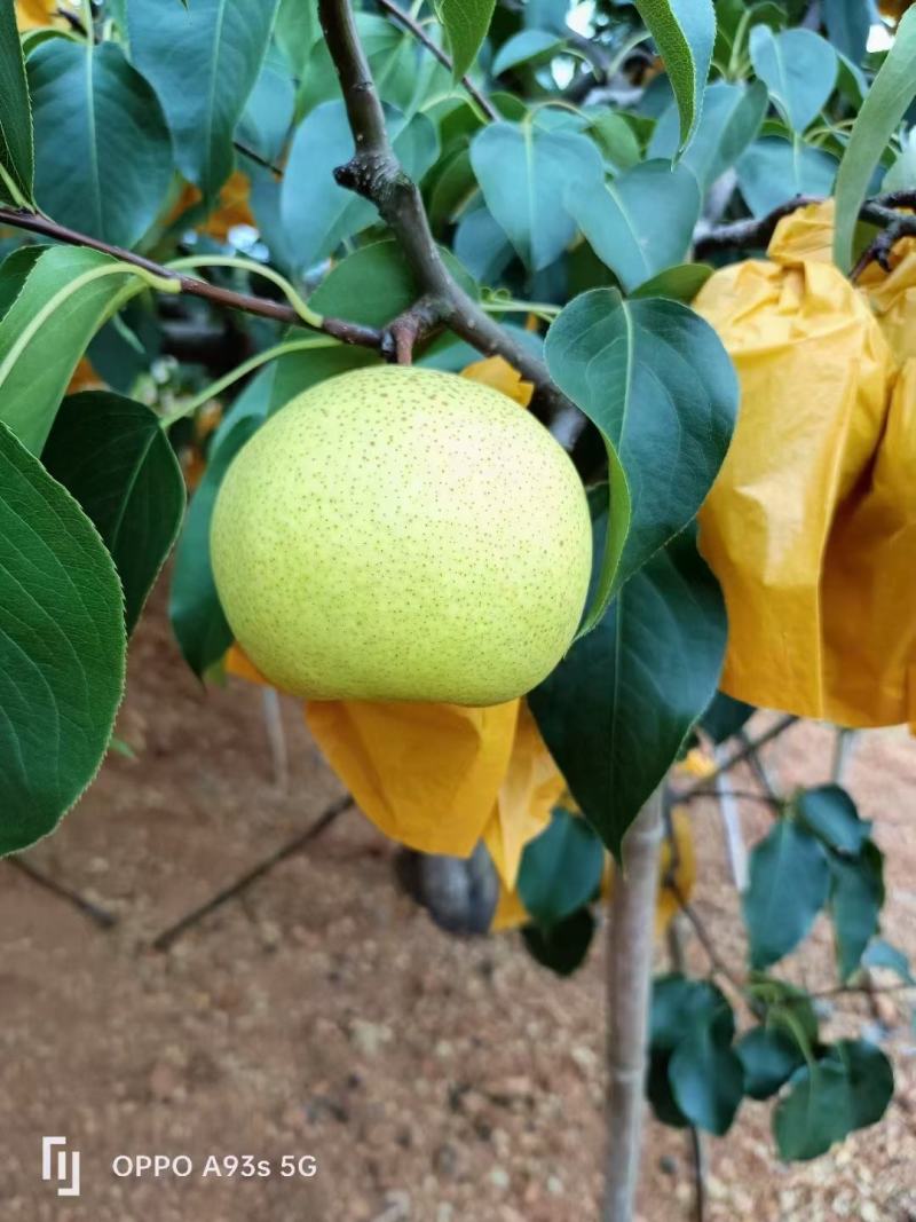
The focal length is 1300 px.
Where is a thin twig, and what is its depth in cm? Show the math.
Position in the image: (251, 875)
Endpoints: (152, 948), (350, 802)
Size in pixels = √((350 − 152)² + (948 − 802)²) = 246 px
True size ≈ 14.9 cm
Distance = focal length × true size / size in pixels = 1300 × 14.9 / 246 = 78.7 cm
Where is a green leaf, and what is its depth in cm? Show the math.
Position in the image: (634, 688)
Endpoints: (583, 810), (691, 531)
Size in pixels = √((691 − 583)² + (810 − 531)²) = 299 px
True size ≈ 7.4 cm
Distance = focal length × true size / size in pixels = 1300 × 7.4 / 299 = 32.2 cm
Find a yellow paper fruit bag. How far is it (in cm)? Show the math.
Position in the image: (439, 770)
Endpoints: (226, 668), (549, 814)
Size in pixels = √((549 − 226)² + (814 − 668)²) = 354 px
True size ≈ 9.9 cm
Distance = focal length × true size / size in pixels = 1300 × 9.9 / 354 = 36.4 cm
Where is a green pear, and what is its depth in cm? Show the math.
Position in the image: (401, 542)
Endpoints: (214, 527), (587, 557)
Size in pixels = √((587 − 214)² + (557 − 527)²) = 374 px
True size ≈ 7.9 cm
Distance = focal length × true size / size in pixels = 1300 × 7.9 / 374 = 27.5 cm
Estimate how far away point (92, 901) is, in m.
0.869
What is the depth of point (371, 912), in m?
0.914
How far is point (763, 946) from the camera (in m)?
0.525
